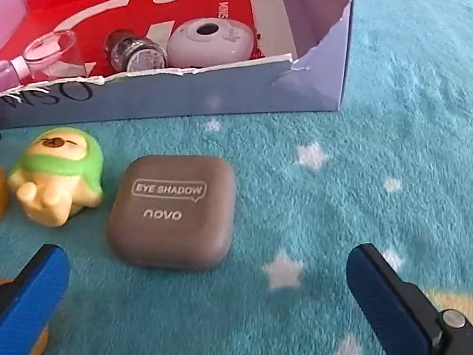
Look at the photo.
### 60 mm of clearance, enough for the brown eye shadow case?
Yes

### Who's closer to the camera, the teal plush cloth or the brown eye shadow case?
The brown eye shadow case

### Please compute the straight-line distance between the brown eye shadow case at column 173, row 212 and the teal plush cloth at column 426, row 99. (Unit: mm)
158 mm

